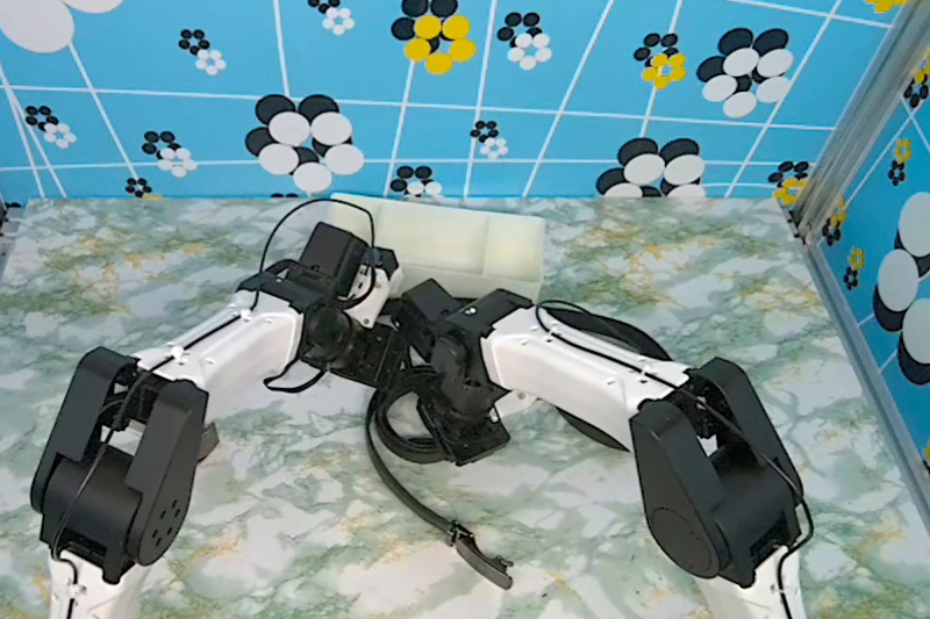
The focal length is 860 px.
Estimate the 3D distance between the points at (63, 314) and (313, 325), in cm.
49.6
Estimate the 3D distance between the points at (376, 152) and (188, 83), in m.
0.273
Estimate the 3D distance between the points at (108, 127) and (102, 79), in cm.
8.8
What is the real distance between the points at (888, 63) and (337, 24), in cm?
67.3
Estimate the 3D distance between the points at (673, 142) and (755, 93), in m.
0.115
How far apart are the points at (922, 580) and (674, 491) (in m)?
0.531
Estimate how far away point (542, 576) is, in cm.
90.0
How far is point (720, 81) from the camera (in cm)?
110.0
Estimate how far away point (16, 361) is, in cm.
107.1
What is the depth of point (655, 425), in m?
0.567
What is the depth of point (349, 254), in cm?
84.4
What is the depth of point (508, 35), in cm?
105.5
